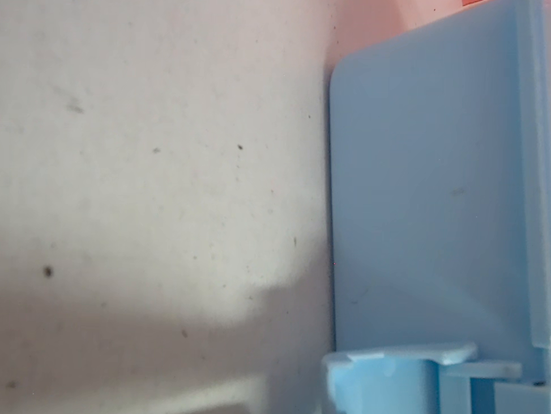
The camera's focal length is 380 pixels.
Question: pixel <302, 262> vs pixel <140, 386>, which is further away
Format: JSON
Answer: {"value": "pixel <302, 262>"}

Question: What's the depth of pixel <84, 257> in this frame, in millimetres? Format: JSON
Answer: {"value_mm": 68}

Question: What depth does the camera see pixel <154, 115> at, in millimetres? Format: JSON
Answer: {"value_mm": 82}

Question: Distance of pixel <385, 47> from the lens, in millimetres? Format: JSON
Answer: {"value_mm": 139}

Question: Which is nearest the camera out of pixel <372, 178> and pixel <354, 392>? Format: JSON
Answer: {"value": "pixel <354, 392>"}

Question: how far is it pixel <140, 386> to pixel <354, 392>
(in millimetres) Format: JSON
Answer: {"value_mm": 51}

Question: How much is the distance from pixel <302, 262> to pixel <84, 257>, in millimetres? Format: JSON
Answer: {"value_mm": 72}

